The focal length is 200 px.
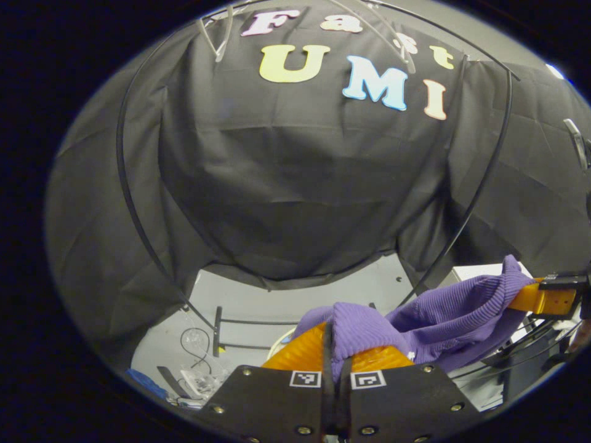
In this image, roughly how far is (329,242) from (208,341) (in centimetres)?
89.9

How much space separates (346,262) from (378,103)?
102.3 centimetres

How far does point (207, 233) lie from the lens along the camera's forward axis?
100.1 cm

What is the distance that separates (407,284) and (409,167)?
0.854m

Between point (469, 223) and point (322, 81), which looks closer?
point (322, 81)

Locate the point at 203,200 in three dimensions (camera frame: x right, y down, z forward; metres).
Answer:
(-0.456, -0.113, 0.885)

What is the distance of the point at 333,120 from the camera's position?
2.417 feet

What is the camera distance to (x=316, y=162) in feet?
2.664

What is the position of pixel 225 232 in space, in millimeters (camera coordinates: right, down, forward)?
(-365, 64, 971)

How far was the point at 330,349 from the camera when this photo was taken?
9.3cm

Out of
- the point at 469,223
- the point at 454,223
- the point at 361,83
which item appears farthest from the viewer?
the point at 454,223

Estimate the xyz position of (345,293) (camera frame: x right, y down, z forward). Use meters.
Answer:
(0.275, 0.475, 1.030)

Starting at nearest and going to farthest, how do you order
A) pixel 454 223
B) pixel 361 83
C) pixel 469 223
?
pixel 361 83 → pixel 469 223 → pixel 454 223

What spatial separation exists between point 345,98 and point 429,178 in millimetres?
747

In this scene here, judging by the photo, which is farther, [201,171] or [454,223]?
[454,223]

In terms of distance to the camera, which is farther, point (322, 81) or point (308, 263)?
point (308, 263)

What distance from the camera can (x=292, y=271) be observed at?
3.520ft

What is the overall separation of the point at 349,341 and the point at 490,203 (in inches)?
45.44

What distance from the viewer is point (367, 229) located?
40.90 inches

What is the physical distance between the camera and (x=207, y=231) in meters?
0.992

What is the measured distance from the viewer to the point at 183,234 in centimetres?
94.4

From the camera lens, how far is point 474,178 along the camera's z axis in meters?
0.752

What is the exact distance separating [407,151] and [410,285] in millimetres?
961
